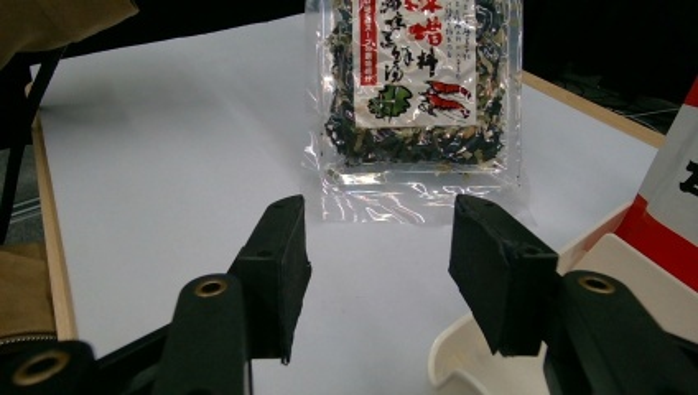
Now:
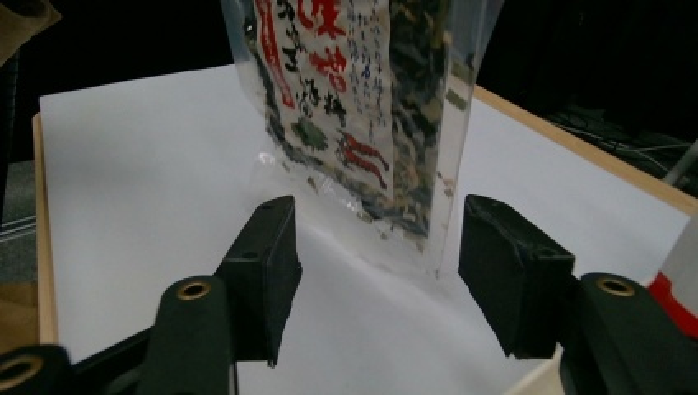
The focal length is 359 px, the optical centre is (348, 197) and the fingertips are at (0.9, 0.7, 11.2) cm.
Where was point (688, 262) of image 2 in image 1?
[659, 182]
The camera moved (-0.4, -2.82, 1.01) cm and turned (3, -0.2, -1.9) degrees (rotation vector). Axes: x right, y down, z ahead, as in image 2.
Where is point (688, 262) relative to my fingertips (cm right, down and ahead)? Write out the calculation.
Match in image 1: (659, 182)
Lens distortion: small
Corrected for the turn = (659, 182) rotated by (-3, 0.2, 1.9) degrees = (661, 211)
Disparity in y = 211 - 262 = -51 px
Pixels from centre = 211 - 197 = 14 px
Depth = (focal length * move down - pixels from centre * move ahead) / disparity = (359 * (-2.82) - 14 * 1.01) / (-51) = (-1012.38 - 14.14) / (-51) = -1026.52 / (-51) = 20.1 cm
Right of the camera ~ 19.2 cm
Down from the camera ~ 3.6 cm
From the fingertips = (right, down, depth) - fingertips = (19.2, 3.6, 20.1) - (0.9, 0.7, 11.2) = (18.3, 2.9, 8.9) cm
Between the fingers? no
